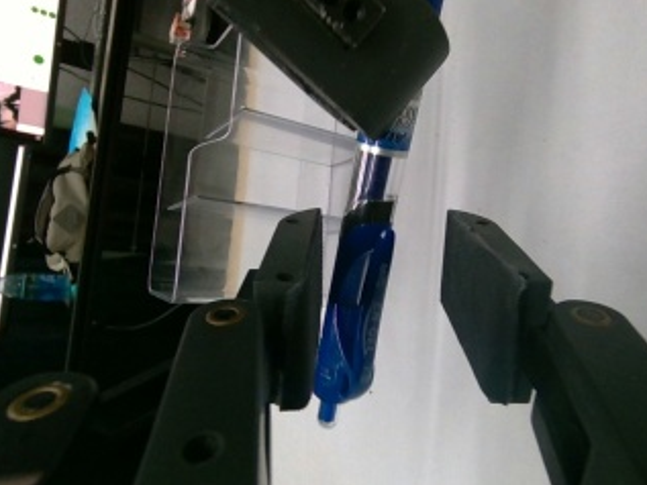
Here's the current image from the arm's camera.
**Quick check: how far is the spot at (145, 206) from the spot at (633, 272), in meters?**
Roughly 1.695 meters

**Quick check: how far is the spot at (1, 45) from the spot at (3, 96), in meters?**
Roughly 0.144 meters

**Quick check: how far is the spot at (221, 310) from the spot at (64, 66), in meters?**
Roughly 1.729 meters

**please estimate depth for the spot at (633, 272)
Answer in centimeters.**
Roughly 12.4 centimeters

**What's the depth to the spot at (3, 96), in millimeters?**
Roughly 1378 millimeters

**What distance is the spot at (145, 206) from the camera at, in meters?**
Roughly 1.648 meters

